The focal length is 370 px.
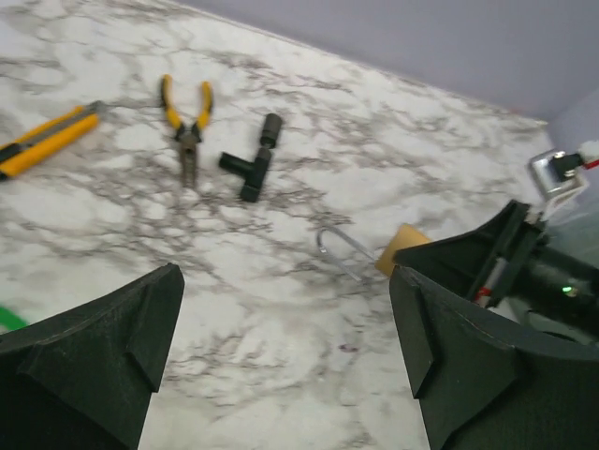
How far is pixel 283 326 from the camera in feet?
1.36

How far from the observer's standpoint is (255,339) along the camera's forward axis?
1.304ft

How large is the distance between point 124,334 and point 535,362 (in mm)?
100

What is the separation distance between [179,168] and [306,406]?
1.014 feet

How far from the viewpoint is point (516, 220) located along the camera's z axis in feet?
1.01

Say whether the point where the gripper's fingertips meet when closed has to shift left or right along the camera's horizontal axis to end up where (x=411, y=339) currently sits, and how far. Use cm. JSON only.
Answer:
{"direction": "right", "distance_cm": 4.5}

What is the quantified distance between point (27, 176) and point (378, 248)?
421mm

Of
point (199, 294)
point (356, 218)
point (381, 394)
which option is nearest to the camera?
point (199, 294)

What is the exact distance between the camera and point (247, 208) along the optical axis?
0.46 metres

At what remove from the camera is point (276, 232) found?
1.511ft

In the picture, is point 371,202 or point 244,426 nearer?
point 244,426

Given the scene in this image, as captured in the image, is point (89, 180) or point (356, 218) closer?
point (89, 180)

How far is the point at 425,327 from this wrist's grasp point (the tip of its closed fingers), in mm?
58

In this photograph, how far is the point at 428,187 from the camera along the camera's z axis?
60.5cm

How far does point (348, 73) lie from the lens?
0.65 metres

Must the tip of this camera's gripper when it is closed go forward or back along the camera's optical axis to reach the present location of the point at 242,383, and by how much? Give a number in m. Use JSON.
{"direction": "forward", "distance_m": 0.226}

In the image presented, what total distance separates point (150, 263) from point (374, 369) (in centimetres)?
28.5

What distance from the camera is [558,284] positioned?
0.979 feet

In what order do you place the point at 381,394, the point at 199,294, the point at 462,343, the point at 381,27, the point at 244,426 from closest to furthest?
the point at 462,343 < the point at 244,426 < the point at 199,294 < the point at 381,394 < the point at 381,27

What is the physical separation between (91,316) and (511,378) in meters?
0.10

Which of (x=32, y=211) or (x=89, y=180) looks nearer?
(x=32, y=211)

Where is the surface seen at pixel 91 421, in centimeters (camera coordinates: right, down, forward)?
(-5.1, 4.6, 8.8)

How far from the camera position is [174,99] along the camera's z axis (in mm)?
481

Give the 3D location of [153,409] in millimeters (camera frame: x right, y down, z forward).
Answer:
(-138, 166, 336)

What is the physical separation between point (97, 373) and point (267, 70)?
556 mm

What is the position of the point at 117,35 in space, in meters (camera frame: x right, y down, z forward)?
(-0.249, -0.261, 0.487)

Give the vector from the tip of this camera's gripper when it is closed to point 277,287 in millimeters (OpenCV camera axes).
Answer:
(-23, 49, 283)
